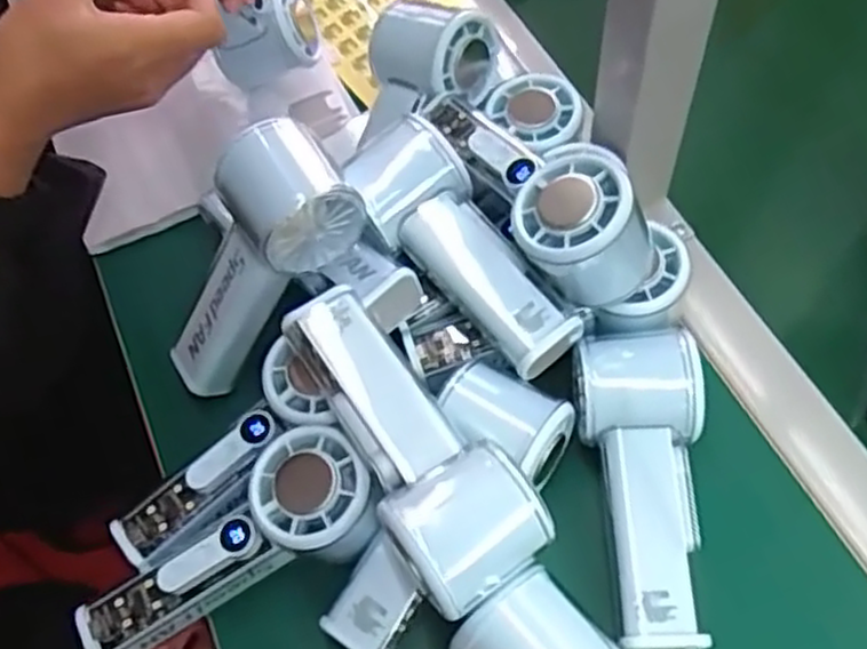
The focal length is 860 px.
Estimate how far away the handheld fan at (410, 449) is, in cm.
39.1
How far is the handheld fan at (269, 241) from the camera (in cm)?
44.0
